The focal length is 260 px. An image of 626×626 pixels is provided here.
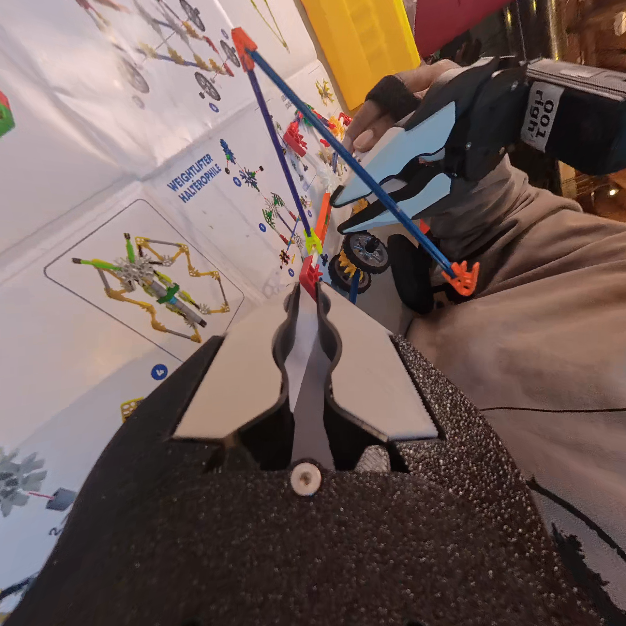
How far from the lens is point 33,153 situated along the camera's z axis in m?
0.096

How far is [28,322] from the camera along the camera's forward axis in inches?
3.39

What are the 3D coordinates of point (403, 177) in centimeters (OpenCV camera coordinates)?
(7.8, -11.6, 22.5)

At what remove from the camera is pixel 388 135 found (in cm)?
17.9

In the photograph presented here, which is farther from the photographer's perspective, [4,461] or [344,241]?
[344,241]

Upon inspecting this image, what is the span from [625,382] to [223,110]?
1.203 ft

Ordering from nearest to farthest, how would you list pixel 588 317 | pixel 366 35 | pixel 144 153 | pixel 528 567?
1. pixel 528 567
2. pixel 144 153
3. pixel 588 317
4. pixel 366 35

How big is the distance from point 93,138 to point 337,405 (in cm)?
14.9

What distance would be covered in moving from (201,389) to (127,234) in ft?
0.281

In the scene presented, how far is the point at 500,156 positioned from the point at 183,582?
12.04 inches

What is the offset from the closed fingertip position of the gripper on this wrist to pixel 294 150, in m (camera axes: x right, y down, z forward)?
(-0.017, -0.136, 0.090)

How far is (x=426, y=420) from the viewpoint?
0.222 ft

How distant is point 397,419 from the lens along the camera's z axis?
68 millimetres

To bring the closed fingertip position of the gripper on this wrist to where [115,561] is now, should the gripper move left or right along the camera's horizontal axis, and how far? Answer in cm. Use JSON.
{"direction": "left", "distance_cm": 3.1}

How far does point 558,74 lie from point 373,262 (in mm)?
167

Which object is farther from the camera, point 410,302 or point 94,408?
point 410,302

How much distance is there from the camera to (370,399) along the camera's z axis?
0.240 feet

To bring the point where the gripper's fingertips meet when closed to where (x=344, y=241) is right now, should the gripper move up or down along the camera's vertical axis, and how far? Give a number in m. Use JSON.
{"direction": "up", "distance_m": 0.046}

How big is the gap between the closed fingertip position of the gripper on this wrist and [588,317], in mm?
294

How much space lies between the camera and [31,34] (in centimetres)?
10.4

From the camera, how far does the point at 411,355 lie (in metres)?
0.088

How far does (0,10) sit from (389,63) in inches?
16.35

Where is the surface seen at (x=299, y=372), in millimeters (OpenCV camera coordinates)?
(-10, 42, 185)

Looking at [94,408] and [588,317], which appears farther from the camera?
[588,317]

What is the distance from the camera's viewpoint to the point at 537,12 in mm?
4103

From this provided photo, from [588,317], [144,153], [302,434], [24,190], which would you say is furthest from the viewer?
[588,317]

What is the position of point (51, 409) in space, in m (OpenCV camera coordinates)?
(-0.085, 0.031, 0.086)
